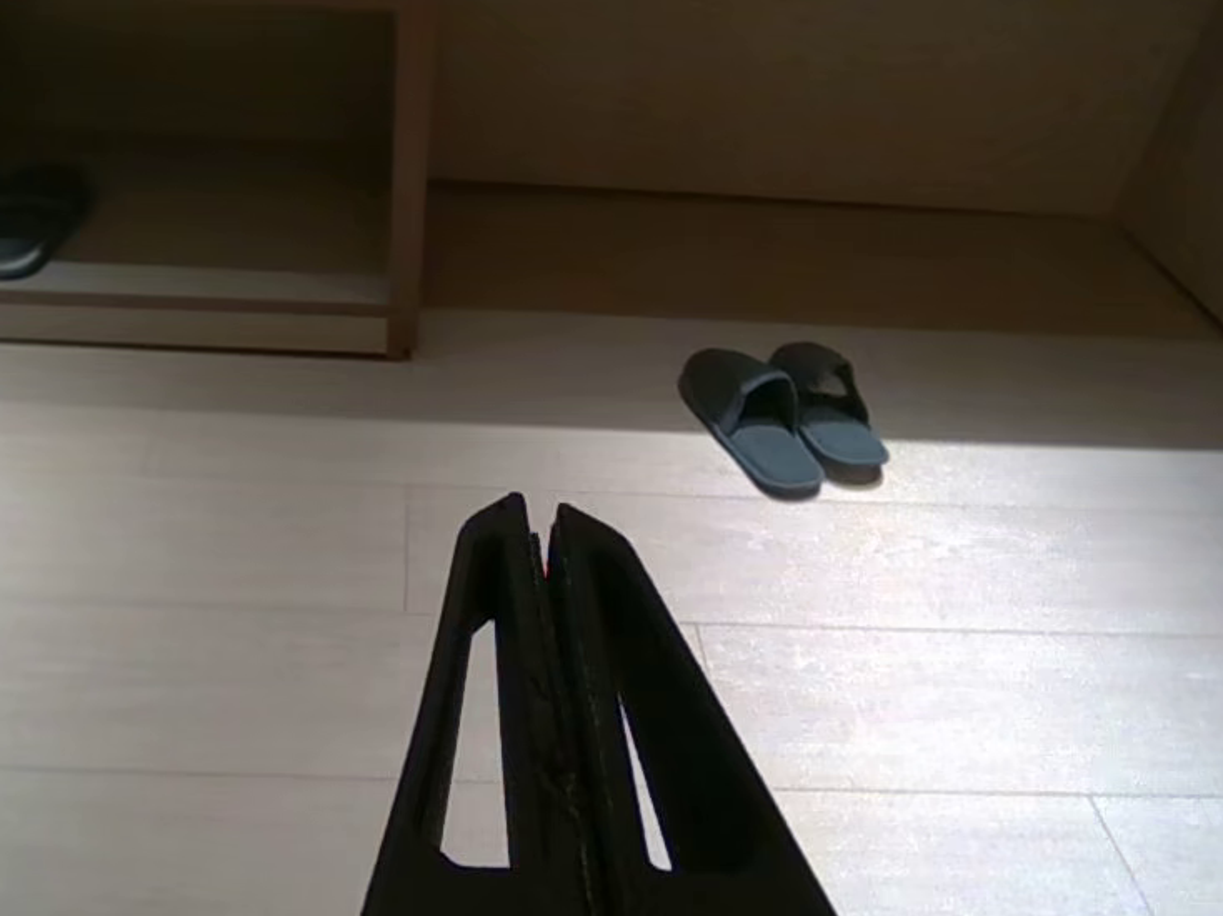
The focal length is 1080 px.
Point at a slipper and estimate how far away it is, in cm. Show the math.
Location: (738, 393)
Opposite edges: (724, 448), (794, 389)
Apparent size = √((794 − 724)² + (448 − 389)²) = 92 px
True size ≈ 11.2 cm
Distance from the camera = focal length × true size / apparent size = 1080 × 11.2 / 92 = 131.5 cm
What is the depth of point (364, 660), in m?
0.990
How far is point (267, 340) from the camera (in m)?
1.337
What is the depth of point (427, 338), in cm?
139.7
